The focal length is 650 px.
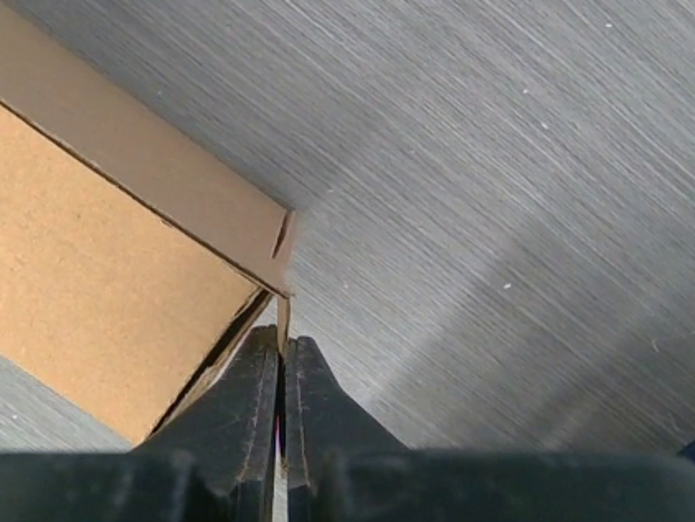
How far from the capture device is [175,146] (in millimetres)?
316

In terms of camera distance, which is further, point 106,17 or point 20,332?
point 106,17

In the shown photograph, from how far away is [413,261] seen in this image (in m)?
0.366

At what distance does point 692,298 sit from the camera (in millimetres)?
388

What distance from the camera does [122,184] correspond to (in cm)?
16.1

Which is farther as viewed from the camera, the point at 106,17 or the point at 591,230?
the point at 591,230

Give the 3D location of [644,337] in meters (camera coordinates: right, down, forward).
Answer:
(0.171, 0.044, 0.386)

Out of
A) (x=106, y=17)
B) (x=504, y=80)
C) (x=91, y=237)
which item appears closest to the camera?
(x=91, y=237)

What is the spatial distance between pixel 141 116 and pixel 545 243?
231mm

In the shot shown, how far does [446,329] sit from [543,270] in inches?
2.54

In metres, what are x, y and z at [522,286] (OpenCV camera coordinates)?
(0.098, 0.015, 0.375)

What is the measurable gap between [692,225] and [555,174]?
8.6 centimetres

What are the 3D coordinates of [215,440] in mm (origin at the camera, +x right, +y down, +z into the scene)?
(-17, 23, 82)

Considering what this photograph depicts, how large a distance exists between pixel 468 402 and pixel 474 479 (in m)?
0.355

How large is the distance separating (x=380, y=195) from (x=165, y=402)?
21.5 cm

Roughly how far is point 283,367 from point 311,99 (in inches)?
10.07

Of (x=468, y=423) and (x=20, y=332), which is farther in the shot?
(x=468, y=423)

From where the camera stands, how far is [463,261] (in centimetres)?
36.9

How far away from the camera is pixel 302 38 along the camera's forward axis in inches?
13.64

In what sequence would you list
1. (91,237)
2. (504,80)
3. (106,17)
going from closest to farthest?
(91,237), (106,17), (504,80)

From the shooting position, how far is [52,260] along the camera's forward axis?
16.1 cm

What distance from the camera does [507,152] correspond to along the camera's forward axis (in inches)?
14.41

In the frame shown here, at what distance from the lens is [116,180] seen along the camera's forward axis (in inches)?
6.26
